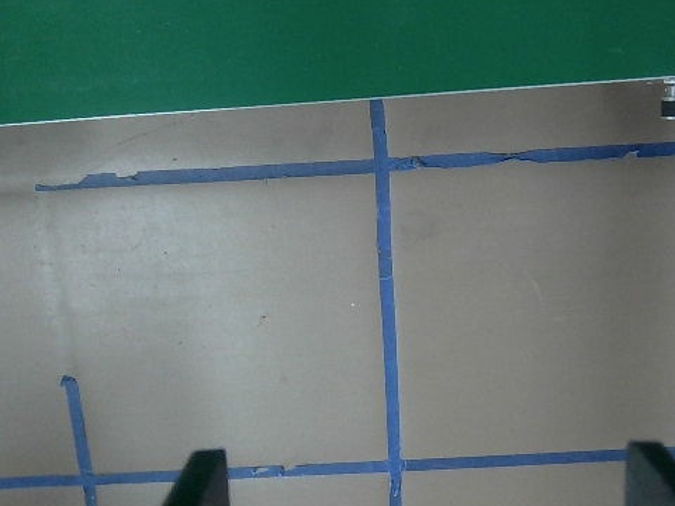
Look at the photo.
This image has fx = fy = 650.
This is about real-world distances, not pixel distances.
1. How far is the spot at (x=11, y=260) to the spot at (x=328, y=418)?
Roughly 0.264 m.
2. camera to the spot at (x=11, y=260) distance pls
About 0.497 m.
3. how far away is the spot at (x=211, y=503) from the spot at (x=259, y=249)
Estimated: 0.355 m.
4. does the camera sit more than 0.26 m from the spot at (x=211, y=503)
No
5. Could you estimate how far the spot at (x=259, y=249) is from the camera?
Roughly 0.484 m.
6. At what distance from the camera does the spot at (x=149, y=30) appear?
Roughly 0.377 m from the viewpoint.
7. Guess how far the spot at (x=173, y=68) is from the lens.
I'd say 0.381 m.
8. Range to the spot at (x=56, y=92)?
About 0.388 m from the camera.
